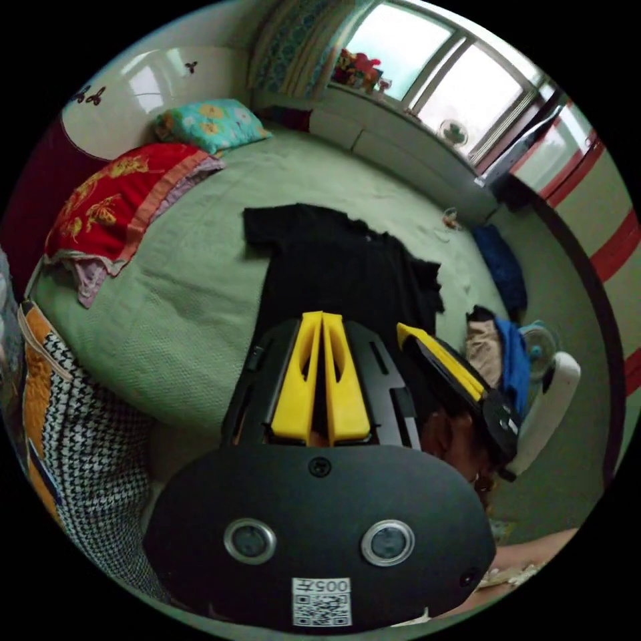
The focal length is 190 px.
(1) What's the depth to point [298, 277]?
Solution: 53.3 cm
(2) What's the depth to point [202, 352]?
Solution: 39.2 cm
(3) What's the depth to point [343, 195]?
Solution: 83.4 cm
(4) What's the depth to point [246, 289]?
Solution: 47.0 cm
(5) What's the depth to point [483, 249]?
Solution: 145.4 cm
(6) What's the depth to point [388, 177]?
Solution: 129.9 cm
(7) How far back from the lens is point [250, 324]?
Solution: 45.1 cm
